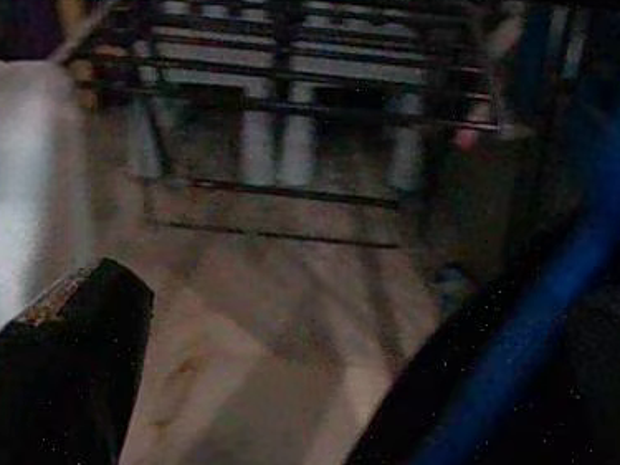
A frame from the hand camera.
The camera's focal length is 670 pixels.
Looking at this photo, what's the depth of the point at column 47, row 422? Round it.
around 0.07 meters

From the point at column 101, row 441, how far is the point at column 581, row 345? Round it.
around 0.06 meters

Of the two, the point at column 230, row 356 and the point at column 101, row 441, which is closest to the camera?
the point at column 101, row 441

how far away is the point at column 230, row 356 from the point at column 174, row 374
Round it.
around 0.10 meters

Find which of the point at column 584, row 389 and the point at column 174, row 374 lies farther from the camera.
the point at column 174, row 374

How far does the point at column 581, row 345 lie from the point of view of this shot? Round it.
around 0.09 meters

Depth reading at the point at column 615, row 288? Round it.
around 0.08 meters

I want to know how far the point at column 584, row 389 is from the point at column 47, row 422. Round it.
around 0.06 meters

